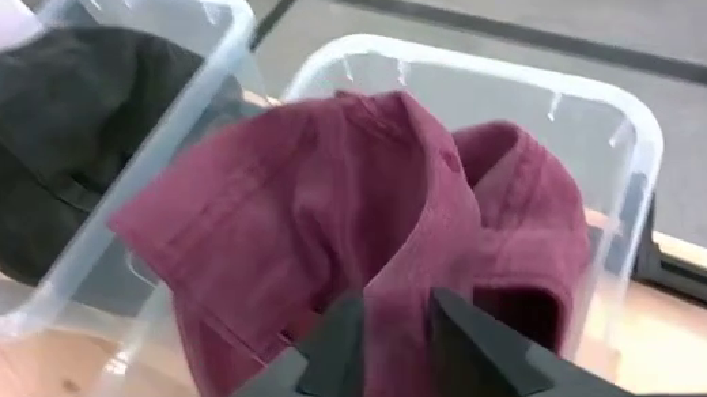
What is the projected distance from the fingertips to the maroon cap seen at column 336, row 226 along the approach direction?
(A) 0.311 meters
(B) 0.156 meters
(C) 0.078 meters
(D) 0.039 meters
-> C
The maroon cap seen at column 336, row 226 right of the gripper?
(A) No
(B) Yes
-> A
